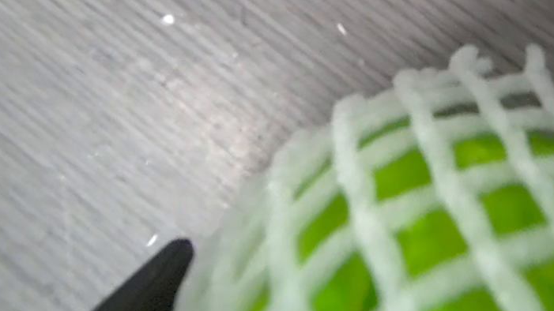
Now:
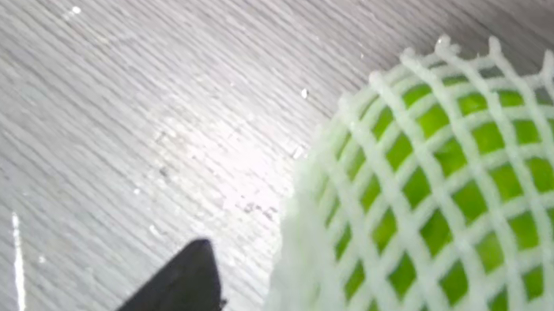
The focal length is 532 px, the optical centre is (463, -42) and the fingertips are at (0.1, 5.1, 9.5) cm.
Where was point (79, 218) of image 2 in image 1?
out of view
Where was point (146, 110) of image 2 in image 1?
[22, 197]
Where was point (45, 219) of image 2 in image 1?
out of view
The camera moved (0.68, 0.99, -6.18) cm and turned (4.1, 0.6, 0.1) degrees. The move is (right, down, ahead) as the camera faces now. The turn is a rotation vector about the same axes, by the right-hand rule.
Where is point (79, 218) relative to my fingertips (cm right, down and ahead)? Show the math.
Same point in image 1: out of view, so can't triangulate
Depth by eye ≈ 16.7 cm
Right of the camera ≈ -12.0 cm
Down from the camera ≈ 7.6 cm
Offset = (right, down, depth) − fingertips = (-12.0, 7.6, 16.7) − (0.1, 5.1, 9.5) = (-12.1, 2.5, 7.2) cm
If I closed now, would that point be between the fingertips? no
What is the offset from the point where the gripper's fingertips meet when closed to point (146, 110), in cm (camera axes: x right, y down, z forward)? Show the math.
Same point in image 1: (22, 197)
Lens distortion: small
With the camera's turn undone = (22, 197) rotated by (-4.1, -0.6, -0.1) degrees = (-3, 248)
Disparity in x = -3 − 146 = -149 px
Pixels from centre = -3 − 463 = -466 px
Depth = (focal length × move right − pixels from centre × move ahead) ÷ disparity = (532 × 0.68 − (-466) × (-6.18)) ÷ (-149) = (361.76 − 2879.88) ÷ (-149) = -2518.12 ÷ (-149) = 16.9 cm
Right of the camera ≈ -10.0 cm
Down from the camera ≈ 4.5 cm
Offset = (right, down, depth) − fingertips = (-10.0, 4.5, 16.9) − (0.1, 5.1, 9.5) = (-10.1, -0.6, 7.4) cm
If I closed now, would that point be between the fingertips? no
